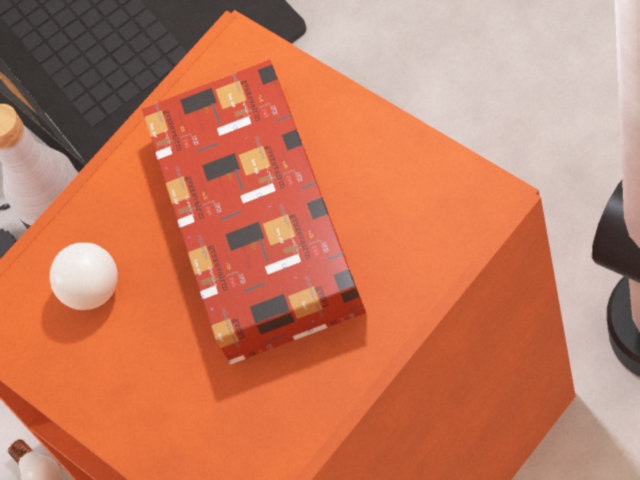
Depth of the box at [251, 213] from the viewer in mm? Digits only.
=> 1083
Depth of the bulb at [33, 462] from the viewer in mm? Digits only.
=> 1404
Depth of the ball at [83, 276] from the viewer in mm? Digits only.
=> 1084
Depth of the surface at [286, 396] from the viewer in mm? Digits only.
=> 1062
